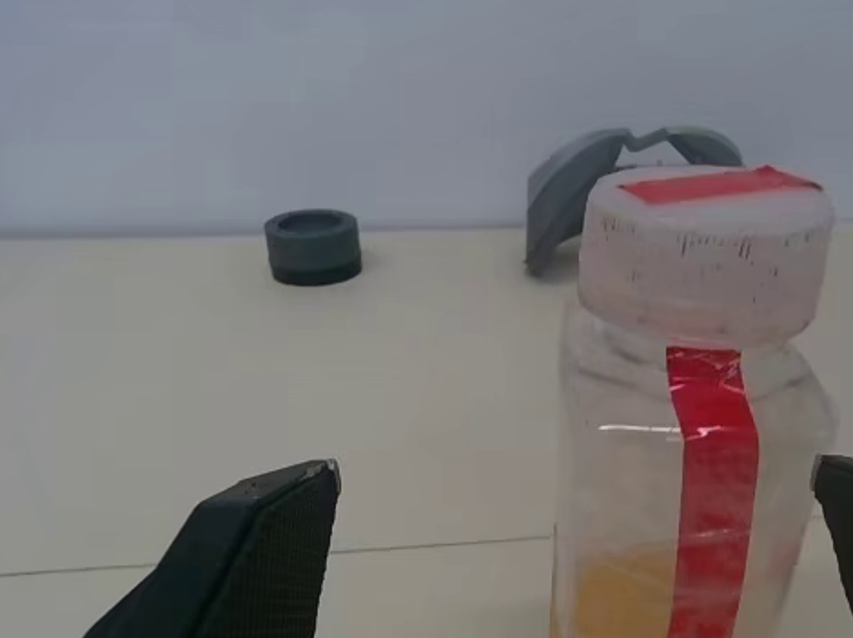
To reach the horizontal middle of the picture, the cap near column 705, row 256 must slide left.
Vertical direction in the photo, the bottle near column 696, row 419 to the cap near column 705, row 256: up.
